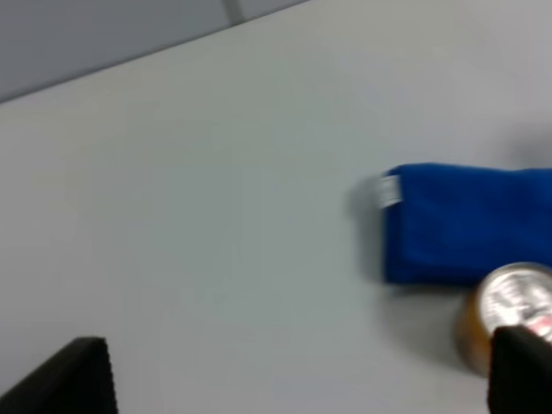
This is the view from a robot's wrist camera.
Q1. I need to know which is nearer the camera, the point at [335, 164] or the point at [160, 356].
A1. Looks like the point at [160, 356].

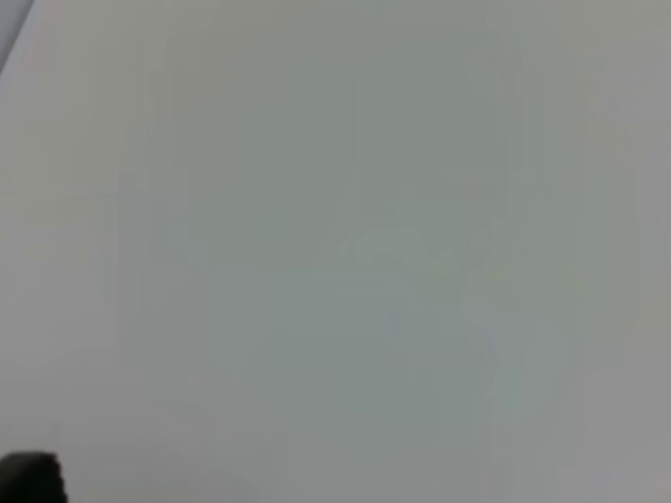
Q2. I need to know which is nearer the camera, the point at [347, 333] or the point at [522, 55].
A2. Looks like the point at [347, 333].

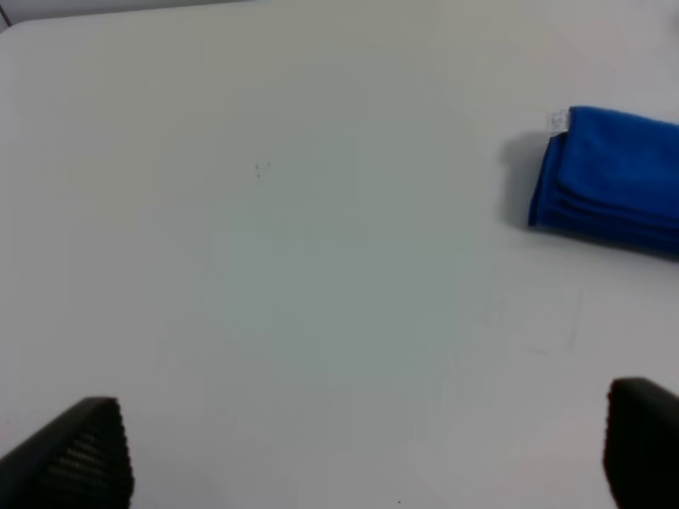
Q3. I need to know which is nearer the camera, the point at [61, 191] or the point at [457, 490].
A3. Looks like the point at [457, 490].

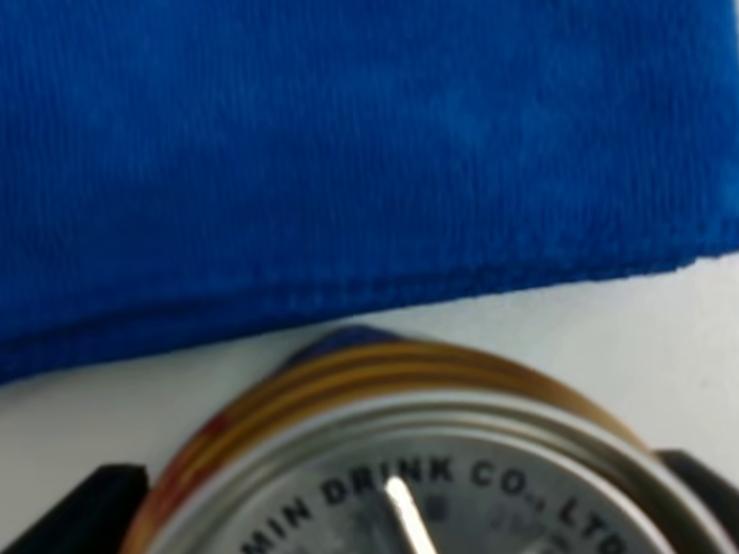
Q4. I need to know which is nearer the camera, the point at [9, 117] or the point at [577, 343].
A4. Looks like the point at [9, 117].

